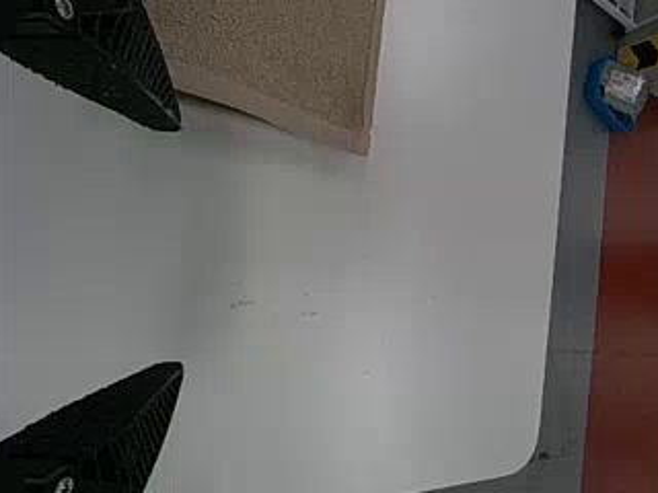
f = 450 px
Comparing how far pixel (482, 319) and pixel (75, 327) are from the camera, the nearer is pixel (75, 327).
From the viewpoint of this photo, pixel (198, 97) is 10.8 in away.
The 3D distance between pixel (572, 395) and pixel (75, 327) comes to 82.2 in.
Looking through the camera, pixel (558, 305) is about 71.0 in away.
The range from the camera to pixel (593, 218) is 75.6 in.
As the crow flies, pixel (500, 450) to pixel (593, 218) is 73.1 in.
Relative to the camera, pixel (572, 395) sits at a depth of 72.9 in.
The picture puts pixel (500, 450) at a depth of 16.1 in.
